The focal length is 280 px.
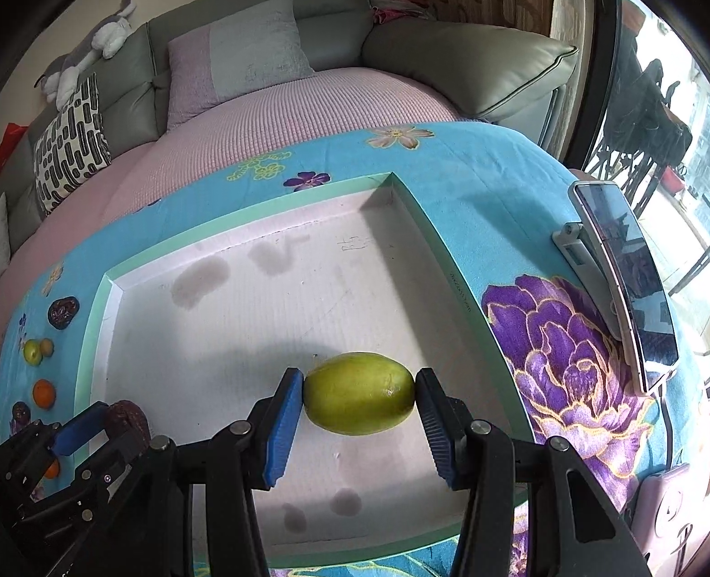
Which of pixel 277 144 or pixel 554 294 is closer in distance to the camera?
pixel 554 294

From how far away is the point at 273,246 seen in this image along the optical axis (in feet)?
0.702

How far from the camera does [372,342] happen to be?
15.9 centimetres

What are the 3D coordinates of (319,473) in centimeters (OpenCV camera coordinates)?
(-1.9, 9.5, 12.0)

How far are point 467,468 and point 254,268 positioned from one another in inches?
7.48

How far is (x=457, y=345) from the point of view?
0.494 feet

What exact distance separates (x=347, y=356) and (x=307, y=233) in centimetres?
12.8

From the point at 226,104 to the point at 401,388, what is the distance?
701mm

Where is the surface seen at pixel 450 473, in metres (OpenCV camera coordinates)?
(0.027, 0.052, 0.063)

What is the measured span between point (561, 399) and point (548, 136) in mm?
567

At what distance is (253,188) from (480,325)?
9.97 inches

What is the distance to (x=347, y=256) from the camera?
0.198 m

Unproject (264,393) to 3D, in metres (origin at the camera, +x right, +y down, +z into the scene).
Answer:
(-0.053, 0.060, 0.148)

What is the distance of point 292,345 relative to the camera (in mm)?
164

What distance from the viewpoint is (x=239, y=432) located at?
0.070m

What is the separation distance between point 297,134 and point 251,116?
146 millimetres

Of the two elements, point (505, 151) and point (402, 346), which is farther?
point (505, 151)

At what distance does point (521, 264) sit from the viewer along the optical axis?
0.577 feet

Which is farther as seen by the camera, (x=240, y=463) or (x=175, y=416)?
(x=175, y=416)

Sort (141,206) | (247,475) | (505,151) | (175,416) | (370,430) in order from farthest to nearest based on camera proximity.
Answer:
(141,206) > (505,151) > (175,416) > (370,430) > (247,475)

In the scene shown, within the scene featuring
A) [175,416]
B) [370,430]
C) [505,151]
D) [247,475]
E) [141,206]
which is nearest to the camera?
[247,475]

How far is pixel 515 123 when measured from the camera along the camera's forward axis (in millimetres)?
382

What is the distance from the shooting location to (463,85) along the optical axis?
355 mm
